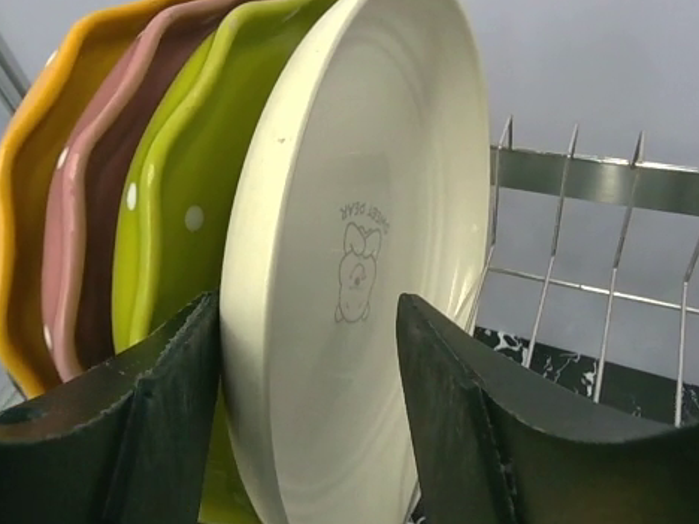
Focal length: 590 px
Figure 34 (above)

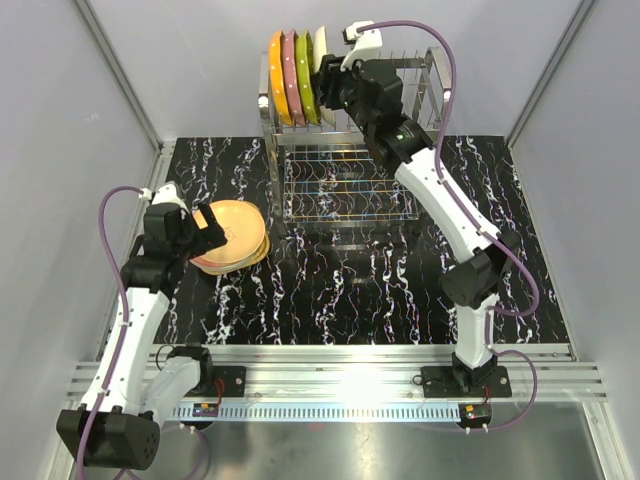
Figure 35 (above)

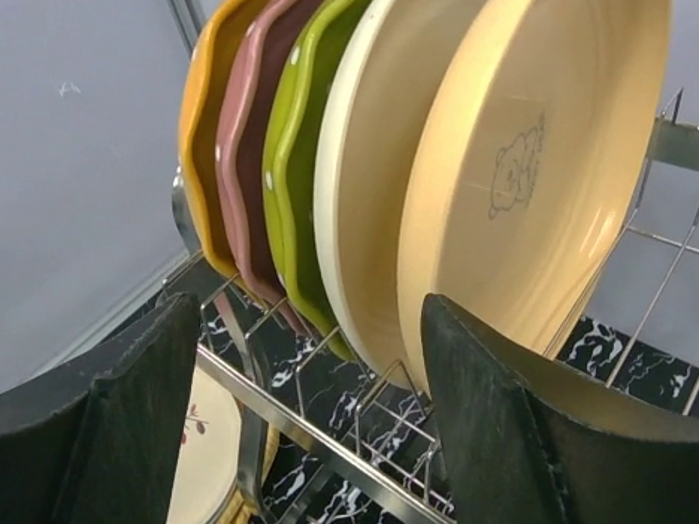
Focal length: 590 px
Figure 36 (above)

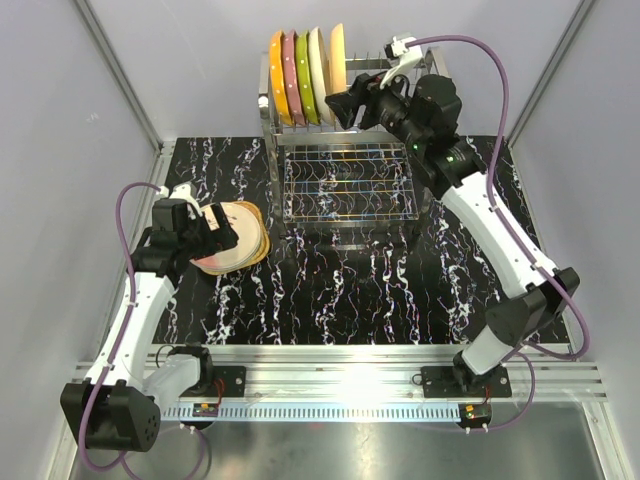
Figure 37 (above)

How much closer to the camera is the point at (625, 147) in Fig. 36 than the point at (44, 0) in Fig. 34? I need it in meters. 0.242 m.
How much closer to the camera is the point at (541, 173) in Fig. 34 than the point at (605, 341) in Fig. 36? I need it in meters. 0.343 m.
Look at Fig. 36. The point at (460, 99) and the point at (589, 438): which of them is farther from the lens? The point at (460, 99).
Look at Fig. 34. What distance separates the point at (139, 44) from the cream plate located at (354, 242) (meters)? About 0.094 m.
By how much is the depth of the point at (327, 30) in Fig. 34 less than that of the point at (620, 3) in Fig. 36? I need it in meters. 0.080 m.
